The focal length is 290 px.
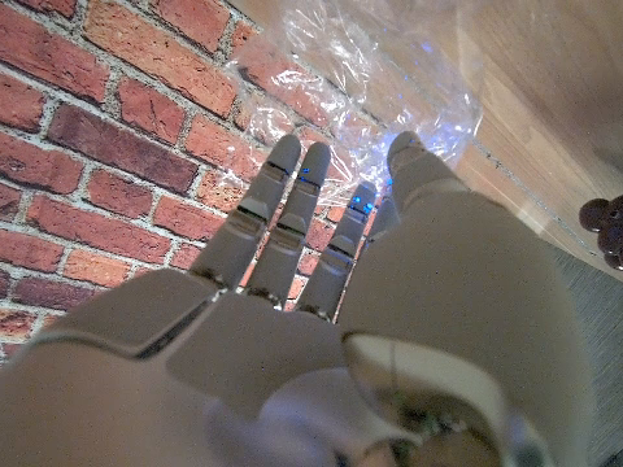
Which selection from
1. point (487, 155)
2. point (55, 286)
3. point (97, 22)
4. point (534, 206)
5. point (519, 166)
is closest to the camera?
point (519, 166)

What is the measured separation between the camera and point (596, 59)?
0.365 feet

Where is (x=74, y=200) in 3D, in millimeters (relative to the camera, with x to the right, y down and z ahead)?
(-355, -45, 466)

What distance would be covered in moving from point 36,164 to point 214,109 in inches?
9.82

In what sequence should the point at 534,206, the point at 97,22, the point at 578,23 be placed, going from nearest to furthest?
the point at 578,23 → the point at 97,22 → the point at 534,206

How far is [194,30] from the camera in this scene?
41.8 cm

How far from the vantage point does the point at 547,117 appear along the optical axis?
0.575ft

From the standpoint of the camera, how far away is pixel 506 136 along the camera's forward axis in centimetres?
24.3

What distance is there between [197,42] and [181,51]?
2.6 centimetres

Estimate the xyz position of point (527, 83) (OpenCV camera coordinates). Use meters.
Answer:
(0.121, -0.077, 0.155)

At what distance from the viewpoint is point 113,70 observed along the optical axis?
1.349ft

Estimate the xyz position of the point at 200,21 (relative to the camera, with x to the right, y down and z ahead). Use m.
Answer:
(-0.149, -0.267, 0.416)

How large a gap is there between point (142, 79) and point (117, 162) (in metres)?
0.119

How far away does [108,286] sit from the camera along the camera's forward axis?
0.541m

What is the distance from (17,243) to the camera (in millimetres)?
471

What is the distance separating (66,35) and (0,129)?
0.142m

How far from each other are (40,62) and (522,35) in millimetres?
514

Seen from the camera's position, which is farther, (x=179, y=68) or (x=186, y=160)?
(x=186, y=160)

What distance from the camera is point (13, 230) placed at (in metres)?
0.461

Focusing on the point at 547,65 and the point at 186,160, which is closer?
the point at 547,65

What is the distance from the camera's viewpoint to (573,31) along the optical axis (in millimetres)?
107

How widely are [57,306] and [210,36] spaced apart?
0.493m

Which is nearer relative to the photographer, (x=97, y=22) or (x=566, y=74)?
(x=566, y=74)
